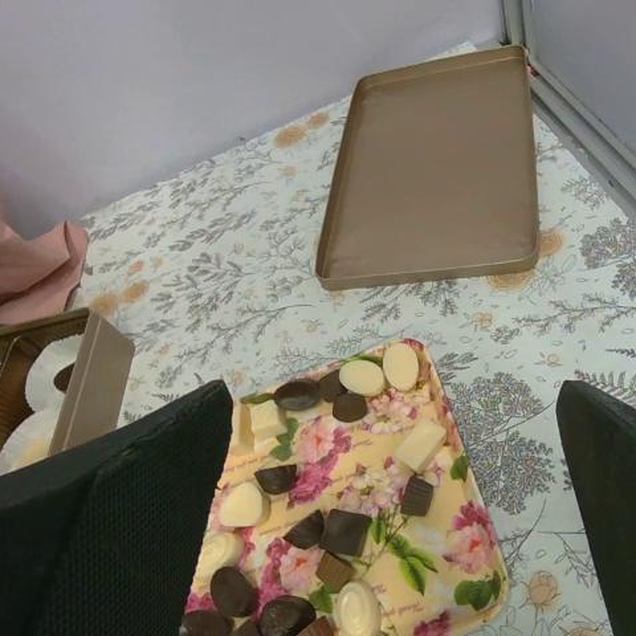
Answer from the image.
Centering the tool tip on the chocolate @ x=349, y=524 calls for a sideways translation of 3.2 cm left.
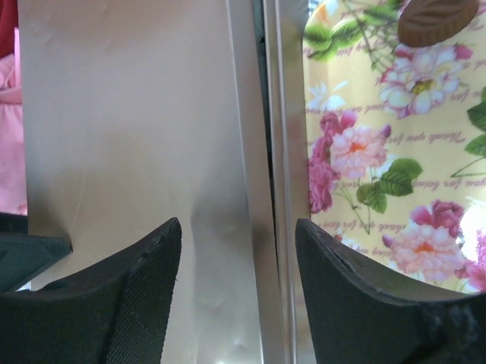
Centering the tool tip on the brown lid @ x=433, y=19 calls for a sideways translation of 9.8 cm right.
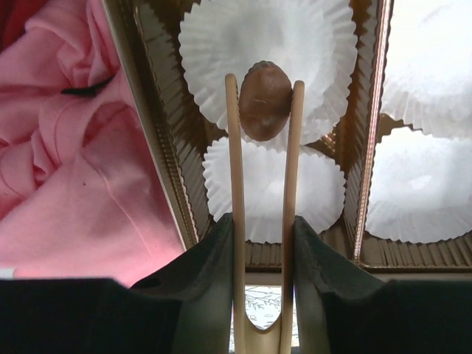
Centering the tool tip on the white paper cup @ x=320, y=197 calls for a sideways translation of 3.4 cm right.
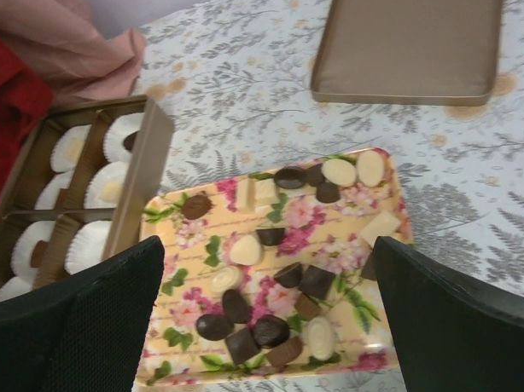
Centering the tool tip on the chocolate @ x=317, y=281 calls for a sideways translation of 4.3 cm right.
